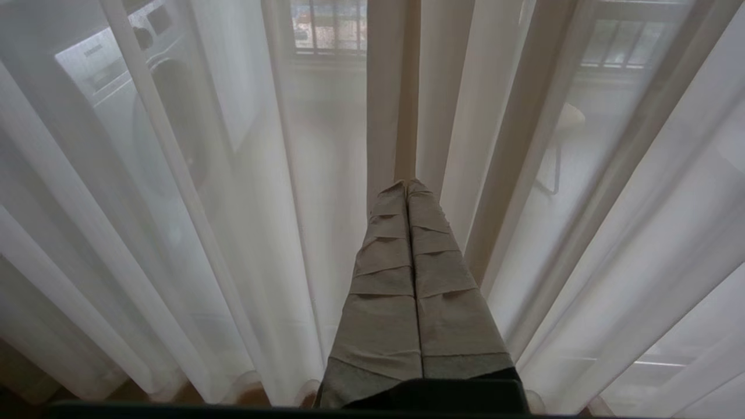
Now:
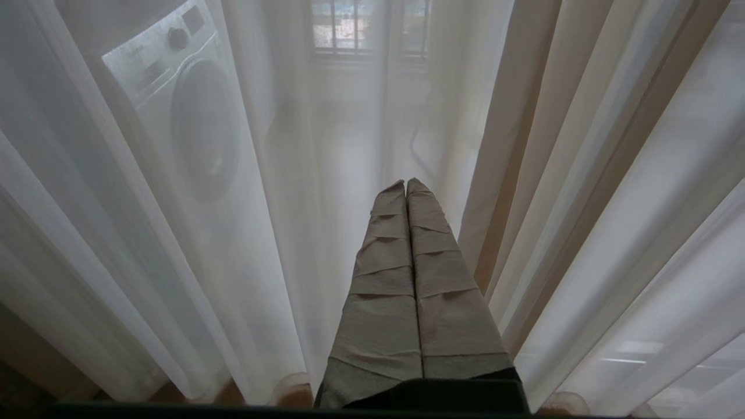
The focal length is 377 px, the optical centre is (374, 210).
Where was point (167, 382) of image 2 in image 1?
[128, 378]
